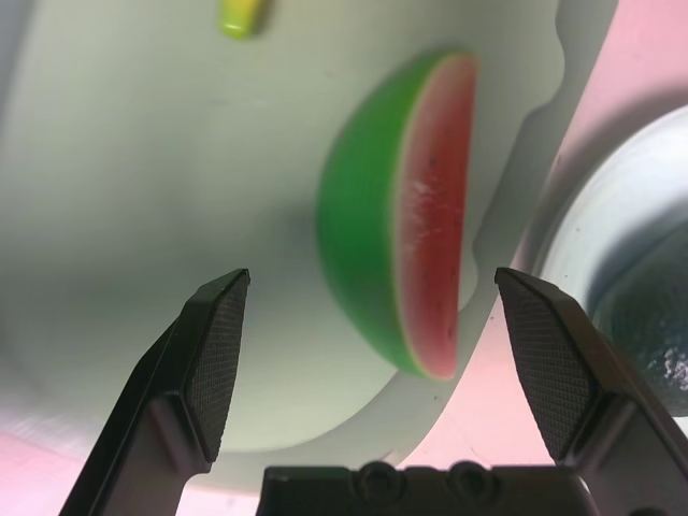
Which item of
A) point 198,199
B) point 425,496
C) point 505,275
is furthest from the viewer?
point 198,199

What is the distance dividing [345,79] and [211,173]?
6.5 cm

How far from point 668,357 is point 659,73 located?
126 mm

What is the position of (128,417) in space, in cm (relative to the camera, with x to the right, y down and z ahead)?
(-3.6, 2.8, 7.2)

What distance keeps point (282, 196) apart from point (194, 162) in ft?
0.12

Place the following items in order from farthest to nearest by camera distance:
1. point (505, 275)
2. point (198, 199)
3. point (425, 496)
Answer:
point (198, 199)
point (505, 275)
point (425, 496)

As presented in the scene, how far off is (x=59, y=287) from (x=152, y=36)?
10.2 centimetres

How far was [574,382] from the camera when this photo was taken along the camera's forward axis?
8.2 cm

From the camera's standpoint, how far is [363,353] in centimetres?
18.3

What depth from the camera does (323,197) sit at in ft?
0.56

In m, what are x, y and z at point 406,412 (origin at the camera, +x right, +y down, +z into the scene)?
(0.031, 0.070, 0.189)

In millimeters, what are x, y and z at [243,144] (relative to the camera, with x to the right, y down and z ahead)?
(-37, -44, 166)

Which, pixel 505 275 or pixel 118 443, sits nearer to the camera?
pixel 118 443

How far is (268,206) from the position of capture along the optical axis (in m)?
0.17

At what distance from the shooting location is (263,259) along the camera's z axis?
0.17 m

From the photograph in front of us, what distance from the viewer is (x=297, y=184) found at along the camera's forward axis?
17.1 centimetres

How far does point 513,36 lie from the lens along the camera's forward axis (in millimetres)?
176

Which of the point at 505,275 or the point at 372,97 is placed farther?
the point at 372,97

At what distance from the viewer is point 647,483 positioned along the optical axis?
2.65 inches

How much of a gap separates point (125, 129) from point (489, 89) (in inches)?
5.78

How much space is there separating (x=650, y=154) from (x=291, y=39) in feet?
0.52

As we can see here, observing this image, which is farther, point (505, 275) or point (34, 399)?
point (34, 399)

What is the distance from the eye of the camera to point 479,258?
0.608 feet
